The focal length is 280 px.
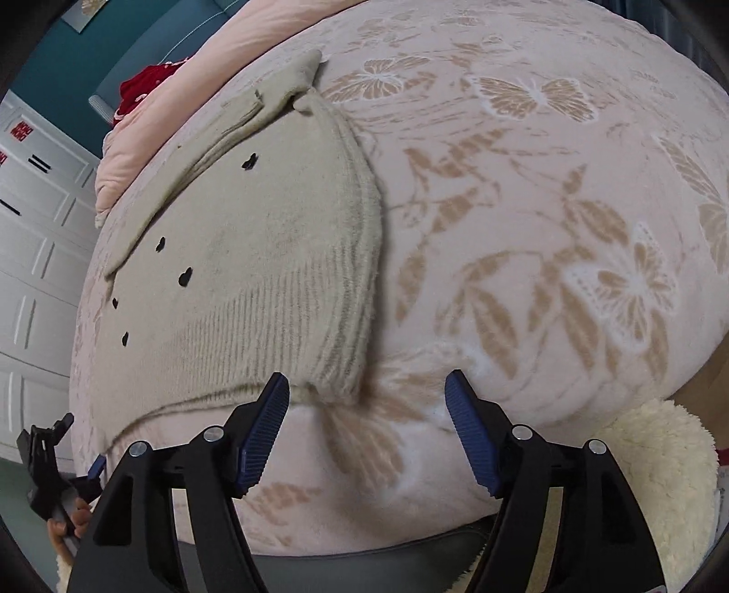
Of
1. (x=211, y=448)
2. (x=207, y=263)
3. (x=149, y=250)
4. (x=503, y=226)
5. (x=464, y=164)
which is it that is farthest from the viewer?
(x=149, y=250)

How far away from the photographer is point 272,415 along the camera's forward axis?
94 millimetres

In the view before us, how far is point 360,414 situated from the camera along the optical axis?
0.419 ft

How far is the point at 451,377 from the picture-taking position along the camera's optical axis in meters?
0.107

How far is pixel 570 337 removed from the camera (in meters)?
0.099

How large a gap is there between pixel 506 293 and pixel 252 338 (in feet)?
0.452

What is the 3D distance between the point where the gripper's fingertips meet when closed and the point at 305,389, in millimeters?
34

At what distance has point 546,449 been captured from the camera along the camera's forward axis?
2.43 inches

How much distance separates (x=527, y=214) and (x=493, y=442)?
11.2 cm

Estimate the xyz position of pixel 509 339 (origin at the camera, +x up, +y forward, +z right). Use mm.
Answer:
(-14, 111, 61)

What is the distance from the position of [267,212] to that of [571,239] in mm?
194

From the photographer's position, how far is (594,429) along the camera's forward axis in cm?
8.6

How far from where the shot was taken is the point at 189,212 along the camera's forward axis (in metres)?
0.267

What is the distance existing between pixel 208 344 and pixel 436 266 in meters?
0.155

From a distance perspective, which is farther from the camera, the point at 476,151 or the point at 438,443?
the point at 476,151

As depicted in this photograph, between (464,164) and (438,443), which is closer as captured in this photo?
(438,443)

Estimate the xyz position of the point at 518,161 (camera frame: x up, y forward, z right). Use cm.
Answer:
(8.7, 13.5, 9.0)

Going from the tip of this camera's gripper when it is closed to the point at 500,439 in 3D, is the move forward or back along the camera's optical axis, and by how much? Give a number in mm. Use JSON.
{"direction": "back", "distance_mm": 59}

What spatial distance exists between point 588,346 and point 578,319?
0.013m

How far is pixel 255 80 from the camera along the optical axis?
44.2 cm

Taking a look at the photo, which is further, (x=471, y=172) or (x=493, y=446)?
(x=471, y=172)

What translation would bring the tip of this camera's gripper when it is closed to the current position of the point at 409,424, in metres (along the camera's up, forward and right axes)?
(-0.016, -0.011, 0.018)

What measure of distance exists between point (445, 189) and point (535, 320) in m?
0.088

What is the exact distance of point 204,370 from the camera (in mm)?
167

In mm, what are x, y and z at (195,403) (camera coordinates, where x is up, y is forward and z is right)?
(-69, 170, -124)

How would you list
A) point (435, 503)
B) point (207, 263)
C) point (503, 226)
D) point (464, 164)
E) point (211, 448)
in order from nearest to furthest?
point (211, 448)
point (435, 503)
point (503, 226)
point (464, 164)
point (207, 263)

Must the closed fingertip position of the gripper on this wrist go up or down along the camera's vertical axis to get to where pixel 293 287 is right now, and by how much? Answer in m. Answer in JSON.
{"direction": "up", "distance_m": 0.048}
